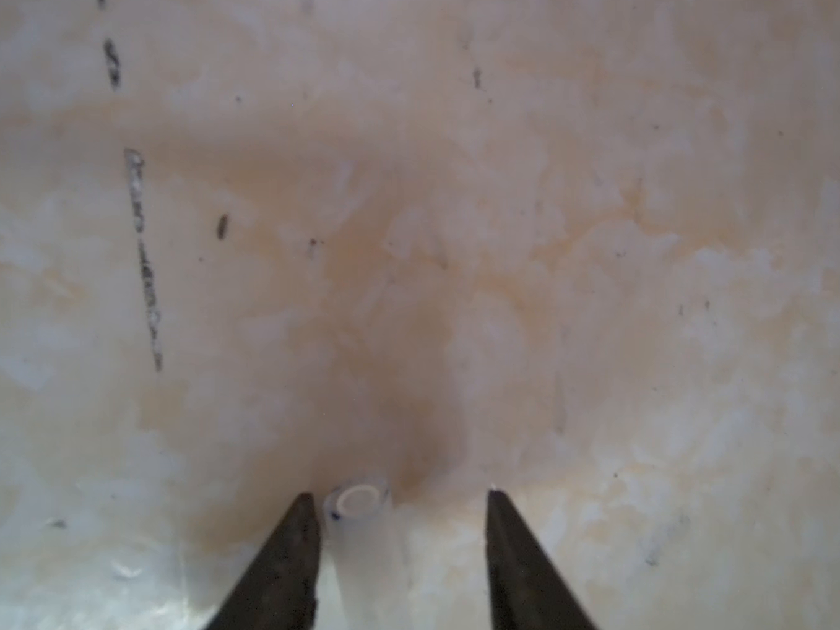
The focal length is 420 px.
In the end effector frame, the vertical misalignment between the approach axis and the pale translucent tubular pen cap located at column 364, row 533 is 6mm down.
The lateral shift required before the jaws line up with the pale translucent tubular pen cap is 10mm left.
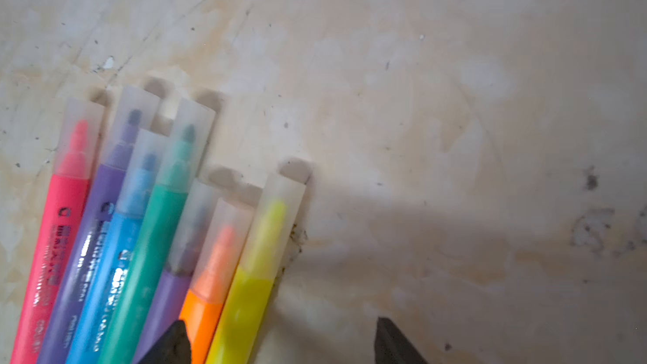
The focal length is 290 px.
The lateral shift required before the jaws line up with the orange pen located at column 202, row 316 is 32mm left.
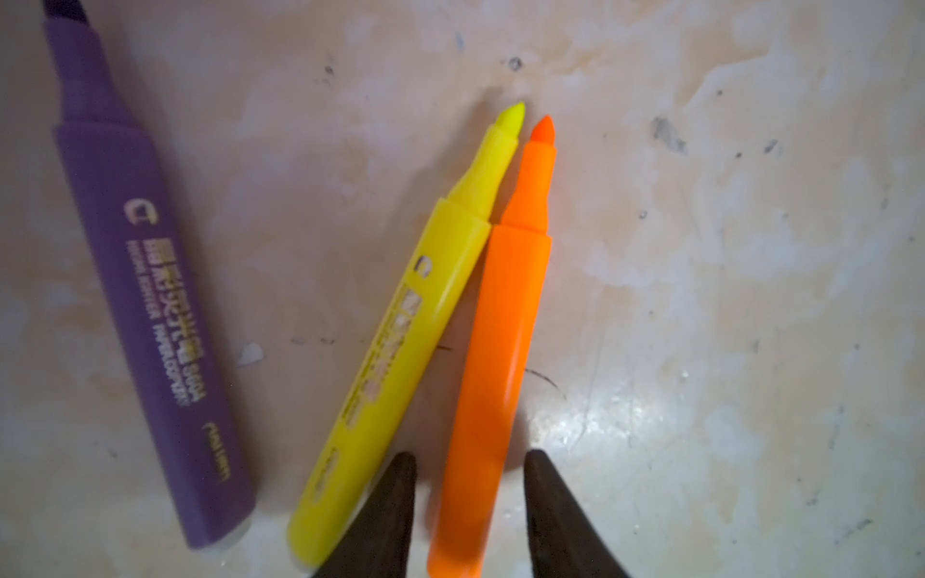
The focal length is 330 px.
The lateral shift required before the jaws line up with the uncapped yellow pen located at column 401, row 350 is 16mm left.
